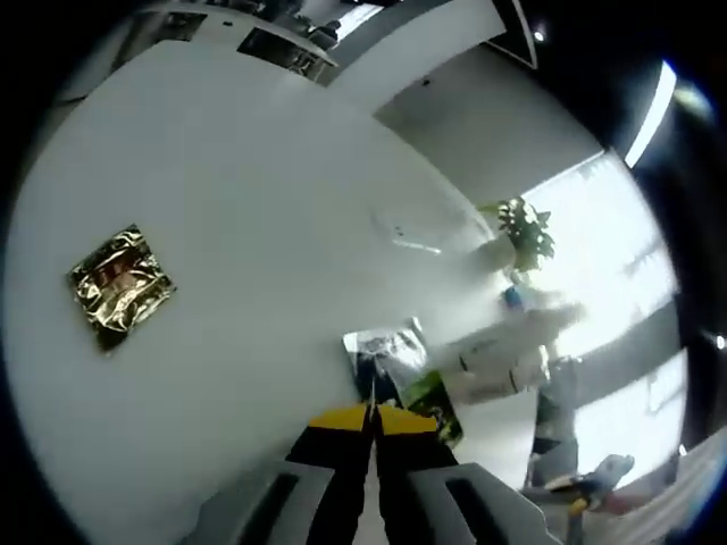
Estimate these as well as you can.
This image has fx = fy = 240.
Between the spot at pixel (504, 191) and the flat green sachet at (425, 392), what's closest to the camera?
Answer:
The flat green sachet at (425, 392) sits closer.
Find out if the spot at pixel (508, 214) is farther than 37cm from the camera
(yes/no)
Answer:
yes
How much farther from the viewer is the spot at pixel (476, 141) than the spot at pixel (391, 278) (cm)?
Answer:
I'd say 179.6cm.
In this image, which is closer: the spot at pixel (327, 393) or the spot at pixel (235, 363)?
Answer:
Closer: the spot at pixel (235, 363)
Camera-to-spot at pixel (490, 399) range (cm)?
Answer:
22.6cm from the camera.
Estimate how far the spot at pixel (504, 191) lies from the flat green sachet at (425, 392) in the physical scene. Report lengths in cm.
Answer:
I get 251.9cm.
